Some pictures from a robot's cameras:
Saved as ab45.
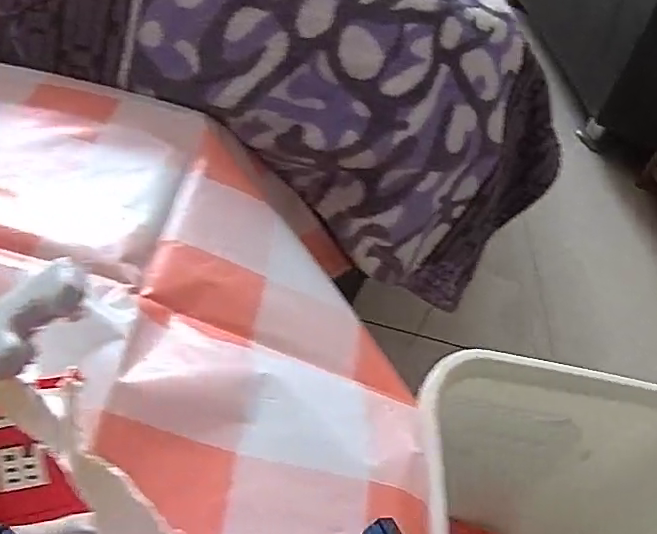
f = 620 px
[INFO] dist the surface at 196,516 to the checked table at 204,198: 18.2 cm
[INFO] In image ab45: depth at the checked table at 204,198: 33.7 cm
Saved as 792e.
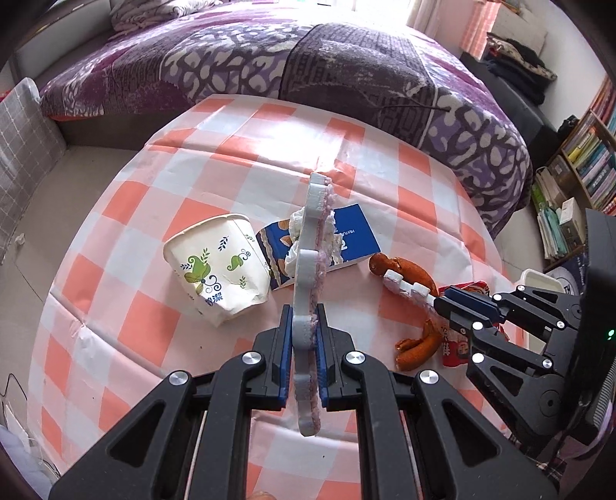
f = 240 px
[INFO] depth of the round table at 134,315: 18.0 cm
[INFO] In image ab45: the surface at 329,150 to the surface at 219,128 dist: 7.8 cm
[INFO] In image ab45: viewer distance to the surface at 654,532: 35.5 cm
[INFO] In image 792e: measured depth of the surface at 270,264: 20.9 cm
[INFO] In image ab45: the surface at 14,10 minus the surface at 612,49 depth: -66.4 cm
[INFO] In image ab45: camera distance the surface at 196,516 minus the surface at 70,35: -17.4 cm
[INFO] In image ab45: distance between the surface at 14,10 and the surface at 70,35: 4.7 cm
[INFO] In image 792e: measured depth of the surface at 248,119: 30.2 cm
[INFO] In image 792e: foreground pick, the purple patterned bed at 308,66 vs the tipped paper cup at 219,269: The tipped paper cup
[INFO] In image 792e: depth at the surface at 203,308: 16.8 cm
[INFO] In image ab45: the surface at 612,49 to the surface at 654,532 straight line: 95.7 cm
